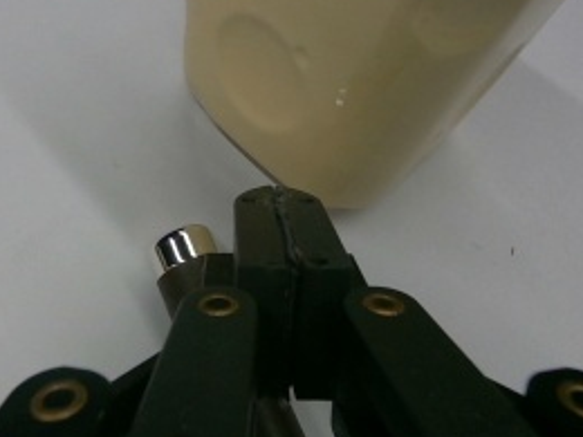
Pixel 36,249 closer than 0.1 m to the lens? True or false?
false
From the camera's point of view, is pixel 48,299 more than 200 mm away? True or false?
false
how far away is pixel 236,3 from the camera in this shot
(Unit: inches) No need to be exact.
5 in
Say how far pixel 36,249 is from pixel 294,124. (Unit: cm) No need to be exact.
8 cm
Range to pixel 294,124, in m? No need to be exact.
0.13 m
